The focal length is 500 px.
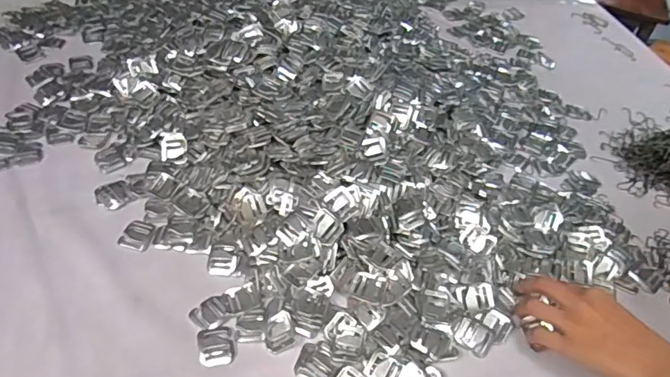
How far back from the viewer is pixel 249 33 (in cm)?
67.7

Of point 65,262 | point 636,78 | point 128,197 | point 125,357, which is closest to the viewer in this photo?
point 125,357

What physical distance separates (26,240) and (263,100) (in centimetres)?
29.6

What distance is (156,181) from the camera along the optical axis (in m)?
0.57

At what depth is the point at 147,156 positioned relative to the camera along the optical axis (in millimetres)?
602

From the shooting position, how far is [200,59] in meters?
0.67

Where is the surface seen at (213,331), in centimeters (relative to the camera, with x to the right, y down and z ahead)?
(-11.3, 13.3, 46.5)

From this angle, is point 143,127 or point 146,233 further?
point 143,127

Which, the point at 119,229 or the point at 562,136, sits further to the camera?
the point at 562,136

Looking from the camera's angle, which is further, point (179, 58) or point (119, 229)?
point (179, 58)

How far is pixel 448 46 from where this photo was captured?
2.637ft

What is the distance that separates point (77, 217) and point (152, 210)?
3.11 inches

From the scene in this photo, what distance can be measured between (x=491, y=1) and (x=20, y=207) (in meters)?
0.82

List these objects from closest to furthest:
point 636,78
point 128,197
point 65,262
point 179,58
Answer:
point 65,262
point 128,197
point 179,58
point 636,78

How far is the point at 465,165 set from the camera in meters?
0.62

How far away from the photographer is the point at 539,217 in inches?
22.53

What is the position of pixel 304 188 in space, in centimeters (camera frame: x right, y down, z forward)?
(-3.3, 0.0, 54.2)

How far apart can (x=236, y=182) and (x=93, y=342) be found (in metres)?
0.21

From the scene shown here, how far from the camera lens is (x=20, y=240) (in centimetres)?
51.0

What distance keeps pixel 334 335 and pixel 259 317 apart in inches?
2.89

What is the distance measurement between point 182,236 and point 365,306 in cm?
20.4

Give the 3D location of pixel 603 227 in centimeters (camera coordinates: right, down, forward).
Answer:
(31.3, 4.6, 58.4)

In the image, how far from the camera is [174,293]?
48.9 cm
